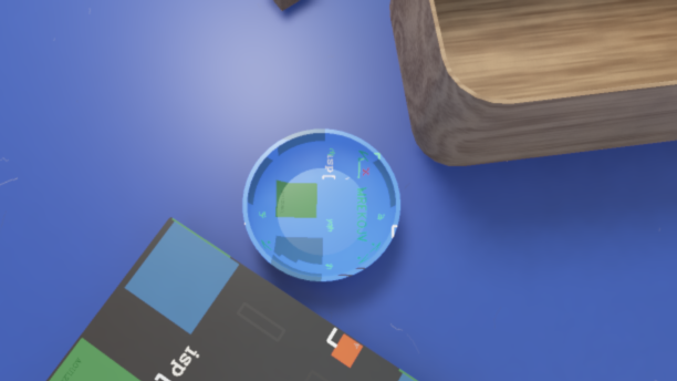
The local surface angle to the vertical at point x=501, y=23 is 90°.
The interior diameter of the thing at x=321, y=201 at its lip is 3.3 inches.
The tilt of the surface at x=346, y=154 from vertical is 40°.
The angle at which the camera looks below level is 73°.
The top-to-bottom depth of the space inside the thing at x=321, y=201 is 0.8 inches.
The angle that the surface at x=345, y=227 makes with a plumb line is 90°.
